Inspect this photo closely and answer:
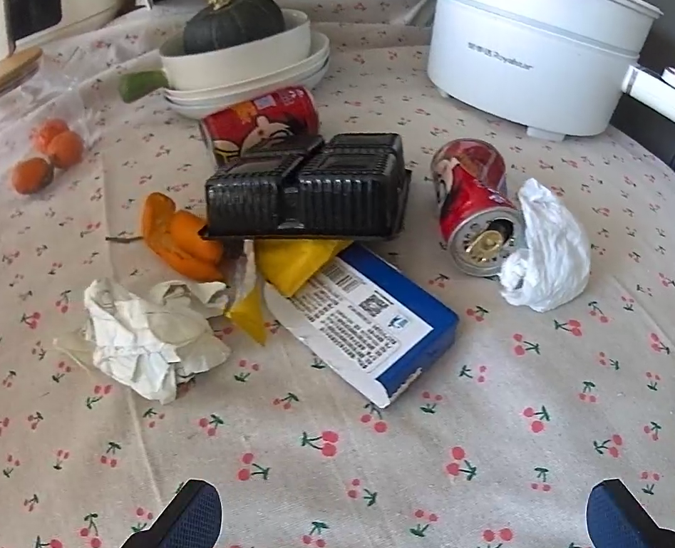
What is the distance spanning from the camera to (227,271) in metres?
0.264

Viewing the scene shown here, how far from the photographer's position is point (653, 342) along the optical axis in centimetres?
21.6

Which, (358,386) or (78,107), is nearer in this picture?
(358,386)

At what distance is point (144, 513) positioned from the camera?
0.548 ft

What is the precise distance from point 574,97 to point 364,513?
0.393m

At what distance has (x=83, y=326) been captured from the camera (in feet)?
0.778

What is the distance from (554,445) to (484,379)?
0.050 m

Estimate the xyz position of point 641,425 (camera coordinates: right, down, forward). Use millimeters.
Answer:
(157, 73, 177)

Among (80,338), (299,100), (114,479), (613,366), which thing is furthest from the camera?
(299,100)

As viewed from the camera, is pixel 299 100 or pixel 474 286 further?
pixel 299 100

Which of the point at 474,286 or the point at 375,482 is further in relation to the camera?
the point at 474,286

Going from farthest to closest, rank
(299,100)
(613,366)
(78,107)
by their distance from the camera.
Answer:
(78,107) → (299,100) → (613,366)

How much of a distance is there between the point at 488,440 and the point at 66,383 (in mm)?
231

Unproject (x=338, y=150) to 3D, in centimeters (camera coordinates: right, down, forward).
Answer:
(-0.1, -7.5, 25.9)

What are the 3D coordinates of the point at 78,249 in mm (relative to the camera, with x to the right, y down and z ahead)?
(-192, -27, 286)

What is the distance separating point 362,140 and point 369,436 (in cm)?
18.0

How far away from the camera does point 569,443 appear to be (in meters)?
0.175

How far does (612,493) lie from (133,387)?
0.675 feet

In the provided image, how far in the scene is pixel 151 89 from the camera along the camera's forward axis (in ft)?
1.214

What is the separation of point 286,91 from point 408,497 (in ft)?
0.961

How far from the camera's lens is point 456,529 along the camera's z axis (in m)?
0.160

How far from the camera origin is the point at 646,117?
0.500 metres

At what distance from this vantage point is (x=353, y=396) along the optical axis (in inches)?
8.14
